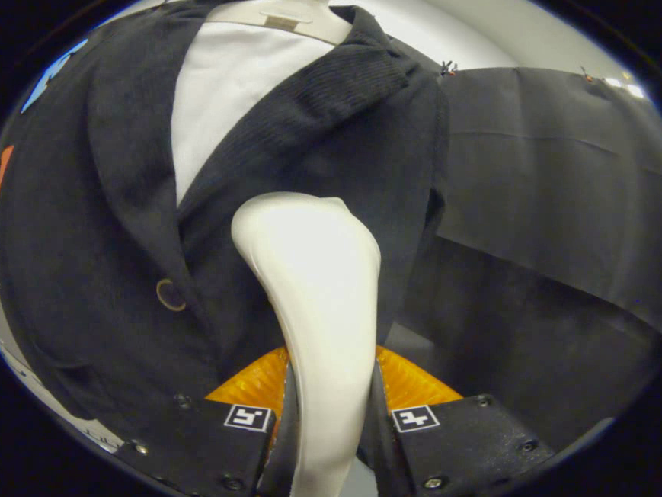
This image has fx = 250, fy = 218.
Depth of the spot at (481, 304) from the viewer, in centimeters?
58
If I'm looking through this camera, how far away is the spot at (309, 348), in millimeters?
104
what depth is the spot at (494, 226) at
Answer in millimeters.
508
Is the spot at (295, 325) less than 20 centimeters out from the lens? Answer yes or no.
Yes.
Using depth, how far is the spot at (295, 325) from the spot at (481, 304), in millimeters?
666
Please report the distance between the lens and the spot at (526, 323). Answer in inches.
18
